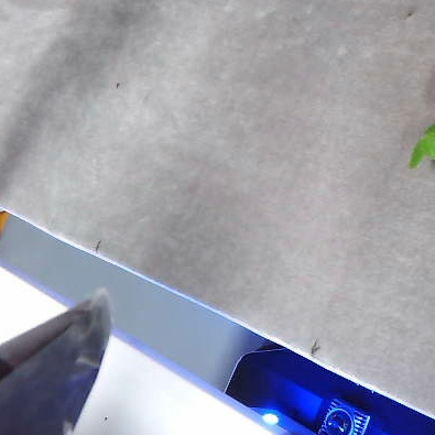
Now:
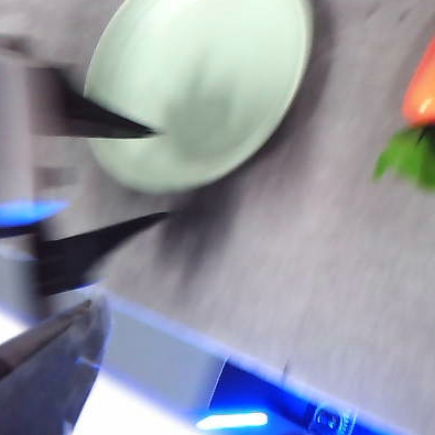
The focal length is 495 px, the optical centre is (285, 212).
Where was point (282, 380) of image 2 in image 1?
[311, 359]
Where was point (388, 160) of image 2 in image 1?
[425, 148]
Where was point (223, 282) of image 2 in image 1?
[255, 264]
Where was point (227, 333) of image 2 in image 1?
[258, 312]
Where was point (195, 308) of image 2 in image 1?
[227, 288]
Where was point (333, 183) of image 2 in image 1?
[368, 172]
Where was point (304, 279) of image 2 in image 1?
[336, 262]
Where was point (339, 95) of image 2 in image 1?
[377, 89]
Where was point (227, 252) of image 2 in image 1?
[261, 235]
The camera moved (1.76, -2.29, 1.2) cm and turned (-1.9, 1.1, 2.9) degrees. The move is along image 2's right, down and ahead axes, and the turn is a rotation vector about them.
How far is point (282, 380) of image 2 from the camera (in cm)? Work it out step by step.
In image 1: (311, 359)
Lens distortion: small
Corrected for the turn = (311, 359) rotated by (1.9, -1.1, -2.9) degrees = (308, 340)
Shift in y = 340 − 380 = -40 px
Pixels from centre = 340 − 212 = 128 px
Depth = (focal length × move down − pixels from centre × move ahead) / shift = (495 × (-2.29) − 128 × 1.2) / (-40) = (-1133.55 − 153.6) / (-40) = -1287.15 / (-40) = 32.2 cm
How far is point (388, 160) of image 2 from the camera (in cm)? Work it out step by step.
In image 1: (425, 148)
Lens distortion: small
Corrected for the turn = (425, 148) rotated by (1.9, -1.1, -2.9) degrees = (412, 125)
Shift in y = 125 − 160 = -35 px
Pixels from centre = 125 − 212 = -87 px
Depth = (focal length × move down − pixels from centre × move ahead) / shift = (495 × (-2.29) − (-87) × 1.2) / (-35) = (-1133.55 − (-104.4)) / (-35) = -1029.15 / (-35) = 29.4 cm
